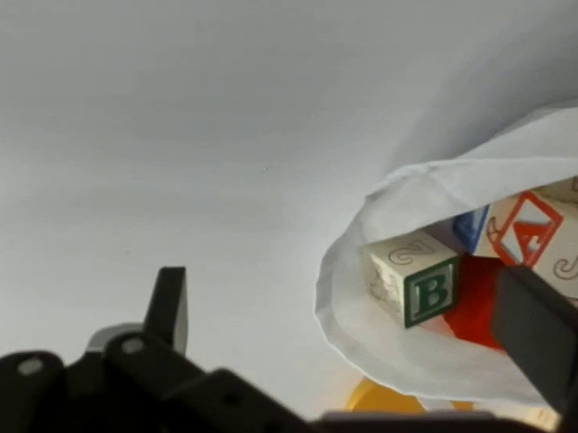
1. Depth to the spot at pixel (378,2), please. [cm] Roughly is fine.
23 centimeters.
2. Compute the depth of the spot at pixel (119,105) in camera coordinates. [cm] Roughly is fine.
22 centimeters.
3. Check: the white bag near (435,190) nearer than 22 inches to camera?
Yes.
